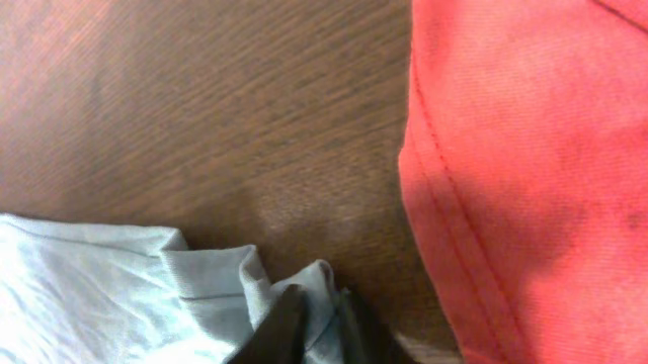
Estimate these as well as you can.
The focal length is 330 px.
Operator: camera-to-spot at x=296, y=80 minus camera-to-spot at x=529, y=81 (inches)?
Robot: 1.4
Operator: What's the depth of the spot at x=403, y=217 in this frame (inches)?
Robot: 3.5
Operator: how much farther is the spot at x=51, y=208 compared to the spot at x=604, y=298
(Unit: inches)
Robot: 5.4
Operator: Estimate the camera's range to the spot at x=60, y=211. (Unit: inches)
Robot: 7.7
Operator: If I'm looking through this camera, how far away is the spot at x=224, y=290 (inches)?
Robot: 4.7
